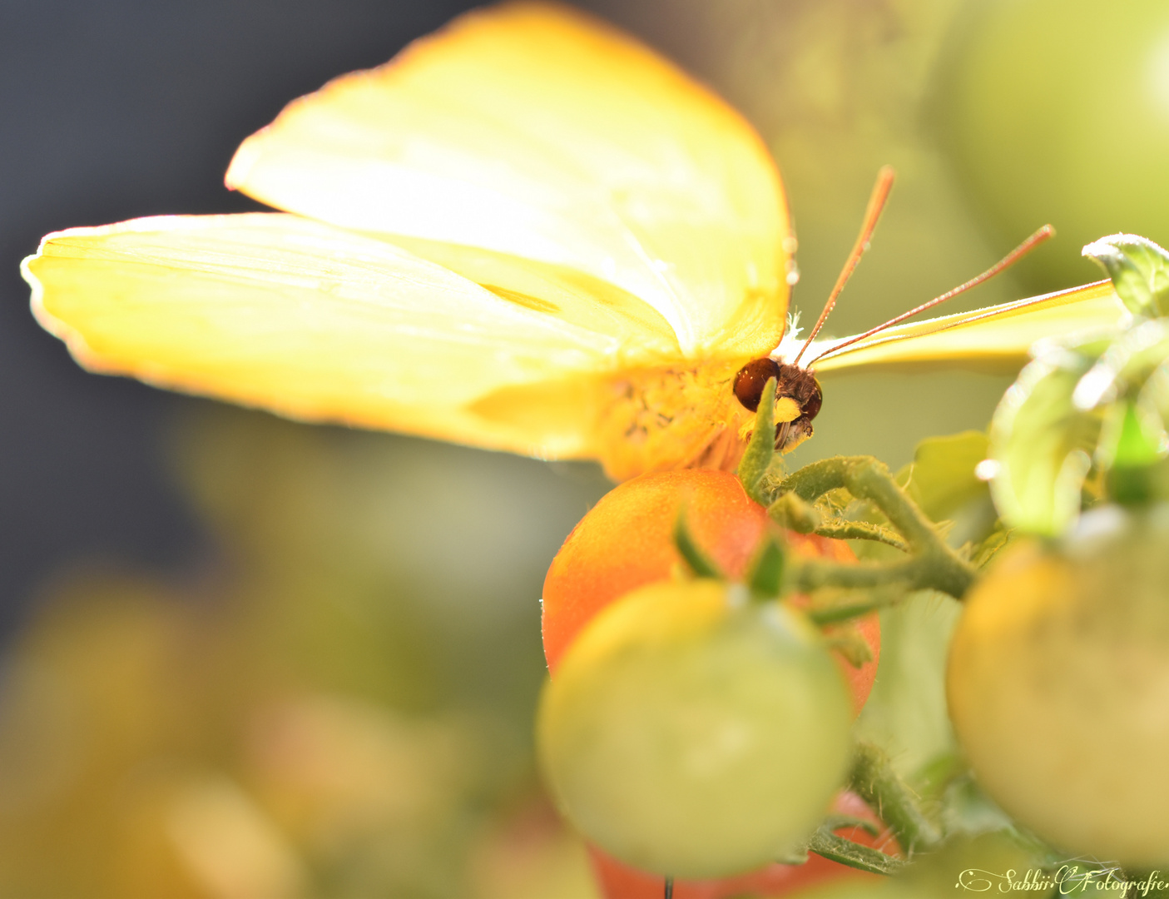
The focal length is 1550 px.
Q1. How wide is the green cherry tomato at (695, 730) where the fingers would close on it?
A1. approximately 2.1 cm

Q2. What's the z-distance of the green cherry tomato at (695, 730) from the camera?
A2. approximately 10.2 cm

